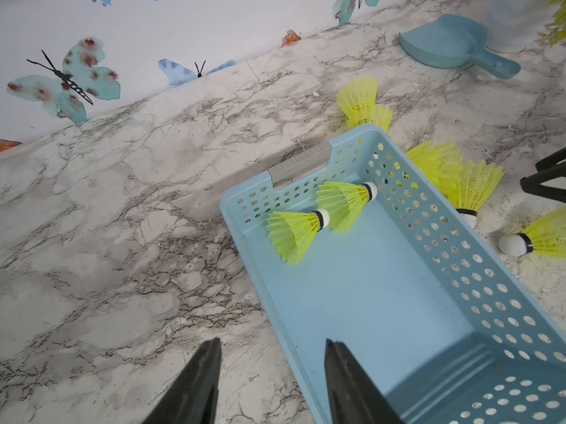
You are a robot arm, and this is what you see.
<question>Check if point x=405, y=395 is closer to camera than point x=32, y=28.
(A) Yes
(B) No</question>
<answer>A</answer>
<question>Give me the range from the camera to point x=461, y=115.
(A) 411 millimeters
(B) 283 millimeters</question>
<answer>A</answer>
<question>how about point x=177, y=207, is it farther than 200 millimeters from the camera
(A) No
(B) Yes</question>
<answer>B</answer>
